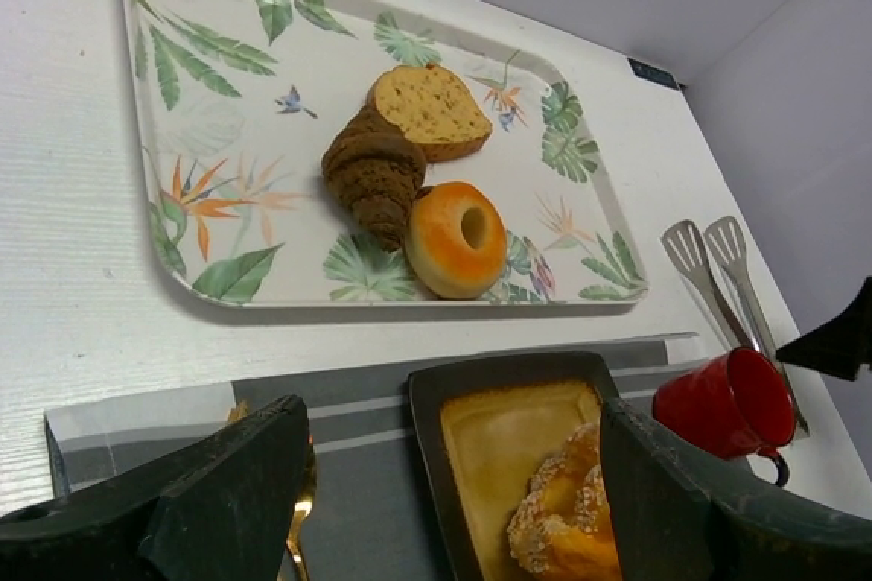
From what you can see on screen, is the dark square plate located at (489, 414) up or down from the leaf-print tray located at (256, 64)? Return JSON.
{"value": "down"}

Horizontally in the photo, is the path from the red cup to the brown croissant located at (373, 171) to the right or to the left? Return JSON.
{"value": "left"}

Horizontal direction for moving the leaf-print tray located at (256, 64) to the bread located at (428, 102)? (left/right)
Return JSON.
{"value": "right"}

Which direction, right or left, gets the leaf-print tray located at (256, 64) over to the dark square plate located at (489, 414)? Return JSON.
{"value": "right"}

